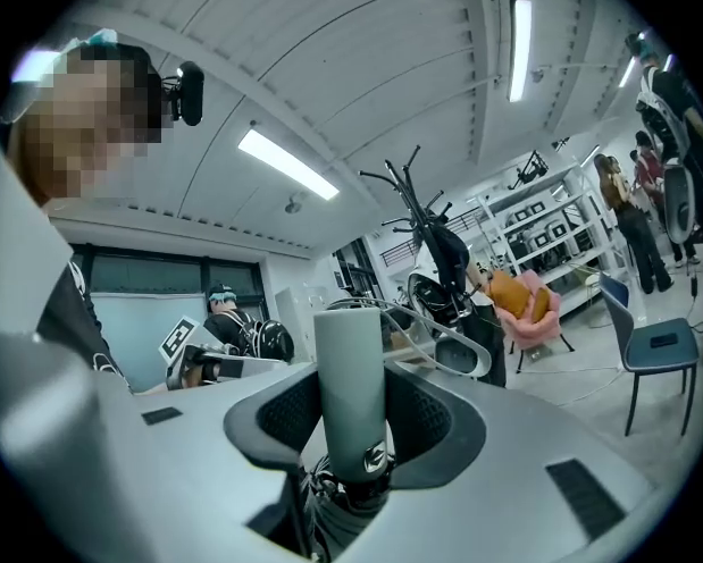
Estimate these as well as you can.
Please tell me the depth of the rack at (416, 206) as seen from the camera. I need it in cm. Round it. Say it as you would aloud.
=> sixty-four centimetres
Depth of the point at (329, 345) from the viewer, in cm? Round it. Say it as you would aloud.
=> eight centimetres
Tell me how far into the scene the point at (434, 185) sits, measured from the camera. I need it in cm. Round it. Say it as you would aloud.
=> two hundred eighty-three centimetres
Work out how far the point at (223, 217) is from the camera's viewpoint. I need it in cm. Round it. Say it as you would aloud.
=> two hundred two centimetres
How far is the point at (358, 212) located from the point at (434, 185), in cm? Round it. Say it as you would aloud.
=> one hundred fifty-eight centimetres
Between the point at (358, 212) and the point at (259, 162), which is nearer the lens?
=> the point at (259, 162)
Which is nearer in depth, the point at (206, 215) or the point at (295, 269)?
=> the point at (206, 215)
For the log: distance between the point at (223, 217) and the rack at (416, 206), in cm? Round it. Say it as you would aloud.
=> two hundred fifty-six centimetres
